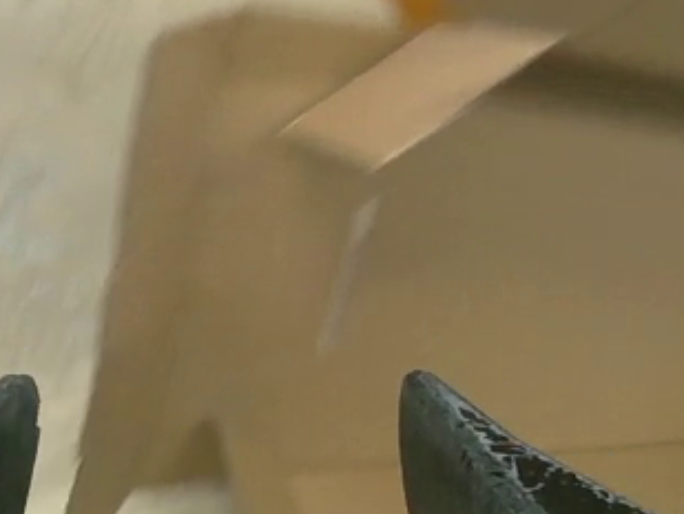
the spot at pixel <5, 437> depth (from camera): 12.3 centimeters.
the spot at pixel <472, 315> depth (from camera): 35.0 centimeters.
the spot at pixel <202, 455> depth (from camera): 33.1 centimeters.
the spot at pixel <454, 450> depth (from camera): 11.1 centimeters.
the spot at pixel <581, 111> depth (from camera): 31.7 centimeters.
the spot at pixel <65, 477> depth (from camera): 33.6 centimeters.
